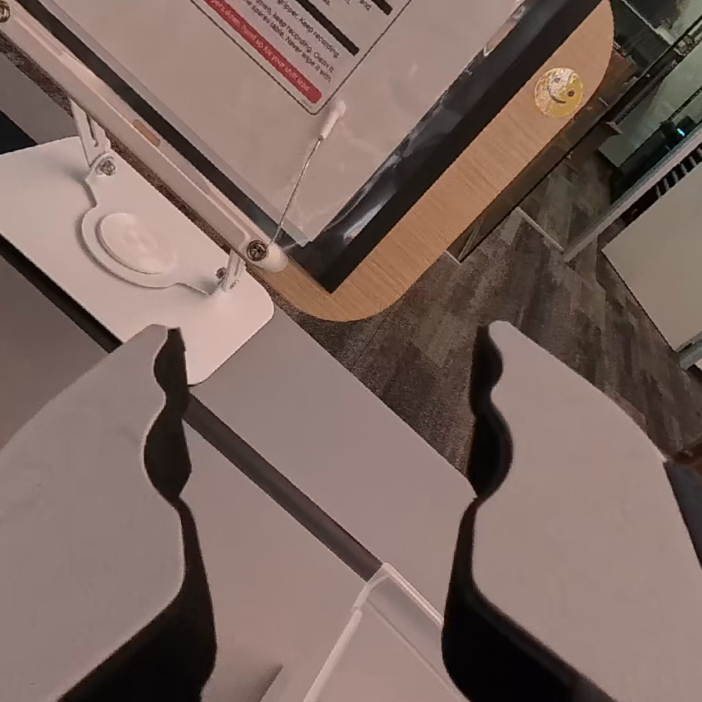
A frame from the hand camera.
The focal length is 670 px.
Prompt: Between the surface at (371,237) and the white stand at (127,250), how much farther out is the latter in inches? Answer in a sentence.
Response: That's about 4.8 inches.

Prompt: does the camera sit more than 74 inches from the surface at (694,367)
Response: yep

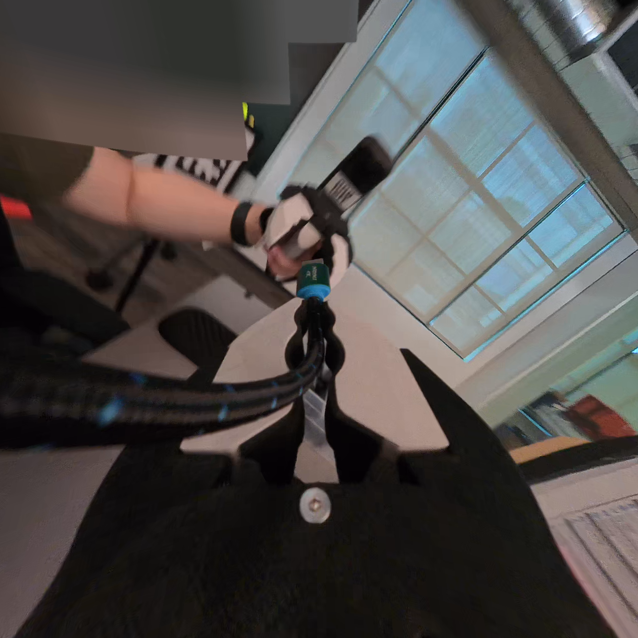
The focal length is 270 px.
Prompt: Between the surface at (276,453) and the surface at (470,67), how much farther out is the latter in inches? Answer in a sentence.
Response: That's about 88.2 inches.

Prompt: does the camera sit more than 30 inches from the surface at (299,461)
Response: nope

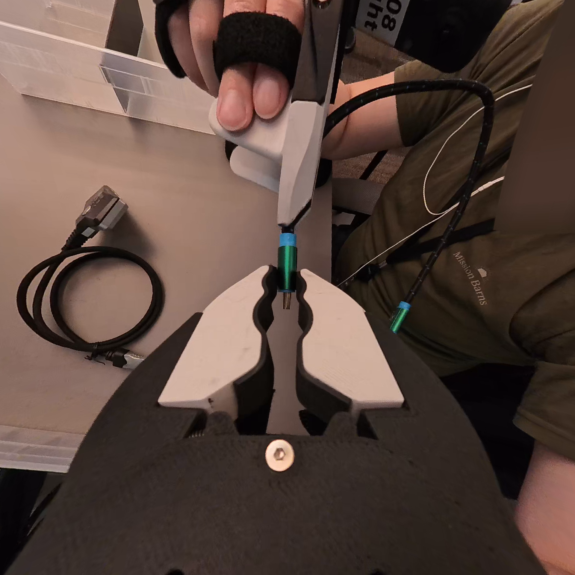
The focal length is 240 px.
Prompt: does the camera sit more than 20 inches from the surface at (450,354)
Response: nope

